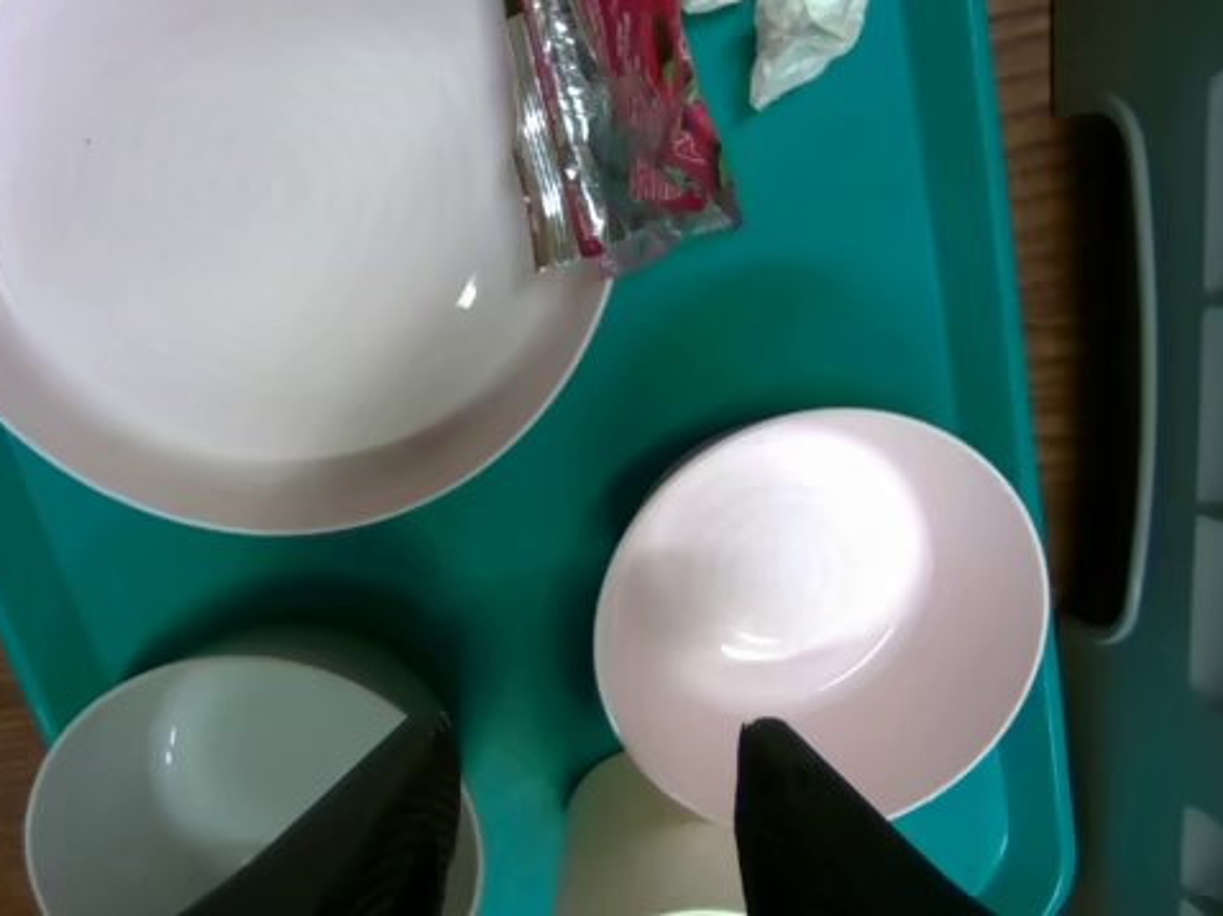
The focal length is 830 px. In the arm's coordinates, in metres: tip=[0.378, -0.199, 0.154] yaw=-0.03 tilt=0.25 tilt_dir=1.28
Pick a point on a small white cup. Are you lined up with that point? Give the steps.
Small white cup: at (653, 866)
Where the gripper would land: (563, 461)
Error right in the image ≈ 0.021 m
Error up in the image ≈ -0.089 m
Image right, in the arm's axes = (cos(yaw), sin(yaw)) = (cos(-0.03), sin(-0.03)) = (1.000, -0.030)
Image up, in the arm's axes = (-sin(yaw), cos(yaw)) = (0.030, 1.000)
Move = error right × image right + error up × image up = 0.021 × (1.000, -0.030) + (-0.089) × (0.030, 1.000) = (0.018, -0.090) m
Target = tip + move = (0.378, -0.199) + (0.018, -0.090) = (0.396, -0.289) m
Length of the move = √(0.018² + (-0.090)²) = 0.092 m
Lined up (within 0.02 m)? 0.092 ≥ 0.02, so no
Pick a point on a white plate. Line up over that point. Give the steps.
White plate: at (193, 185)
Where the gripper would land: (563, 461)
Error right in the image ≈ -0.099 m
Error up in the image ≈ 0.076 m
Image right, in the arm's axes = (cos(yaw), sin(yaw)) = (cos(-0.03), sin(-0.03)) = (1.000, -0.030)
Image up, in the arm's axes = (-sin(yaw), cos(yaw)) = (0.030, 1.000)
Move = error right × image right + error up × image up = -0.099 × (1.000, -0.030) + 0.076 × (0.030, 1.000) = (-0.097, 0.079) m
Target = tip + move = (0.378, -0.199) + (-0.097, 0.079) = (0.281, -0.120) m
Length of the move = √((-0.097)² + 0.079²) = 0.125 m
Lined up before the move (within 0.02 m)? 0.125 ≥ 0.02, so no
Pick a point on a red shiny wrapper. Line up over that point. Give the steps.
Red shiny wrapper: at (617, 152)
Where the gripper would land: (563, 461)
Error right in the image ≈ 0.011 m
Error up in the image ≈ 0.081 m
Image right, in the arm's axes = (cos(yaw), sin(yaw)) = (cos(-0.03), sin(-0.03)) = (1.000, -0.030)
Image up, in the arm's axes = (-sin(yaw), cos(yaw)) = (0.030, 1.000)
Move = error right × image right + error up × image up = 0.011 × (1.000, -0.030) + 0.081 × (0.030, 1.000) = (0.013, 0.081) m
Target = tip + move = (0.378, -0.199) + (0.013, 0.081) = (0.391, -0.118) m
Length of the move = √(0.013² + 0.081²) = 0.082 m
Lined up before the move (within 0.02 m)? 0.082 ≥ 0.02, so no
